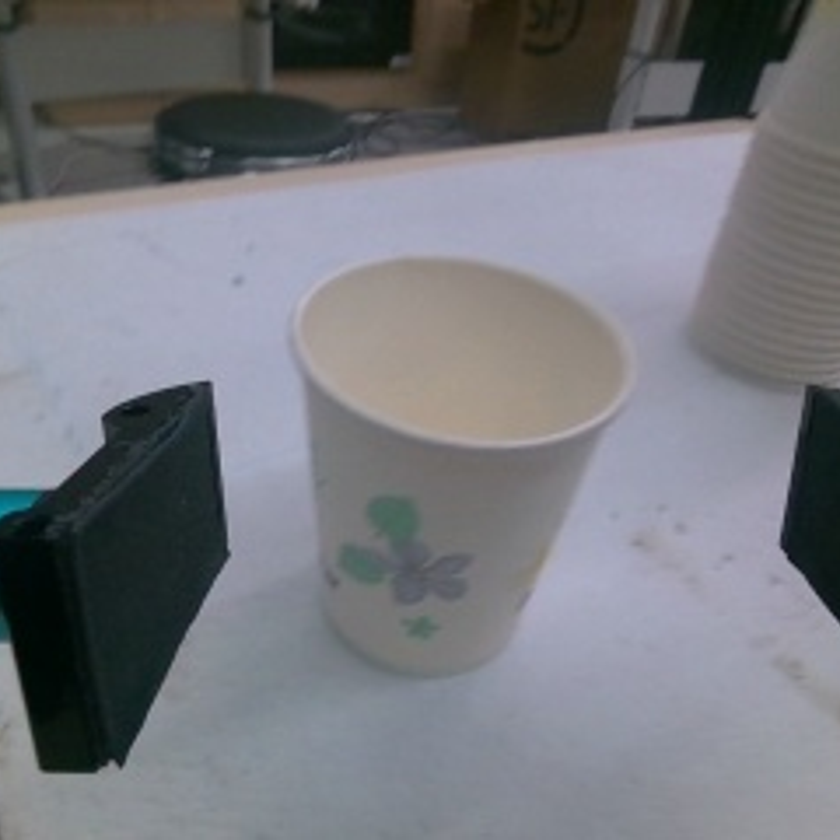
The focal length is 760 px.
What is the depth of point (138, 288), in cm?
31.9
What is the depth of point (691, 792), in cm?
16.9
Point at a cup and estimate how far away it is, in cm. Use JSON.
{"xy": [467, 365], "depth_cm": 18.6}
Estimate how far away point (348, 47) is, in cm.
259.7
